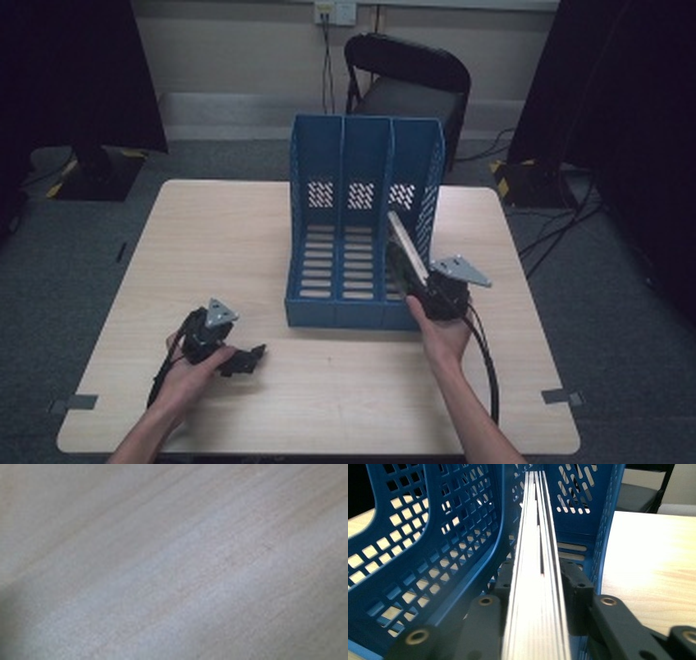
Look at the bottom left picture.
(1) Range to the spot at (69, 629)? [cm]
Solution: Its depth is about 9.8 centimeters.
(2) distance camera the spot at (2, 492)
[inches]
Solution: It's about 4.4 inches away.
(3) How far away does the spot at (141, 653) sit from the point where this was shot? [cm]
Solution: Approximately 9.6 centimeters.
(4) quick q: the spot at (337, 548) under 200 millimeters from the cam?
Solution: yep
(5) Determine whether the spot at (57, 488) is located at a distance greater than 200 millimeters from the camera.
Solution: nope
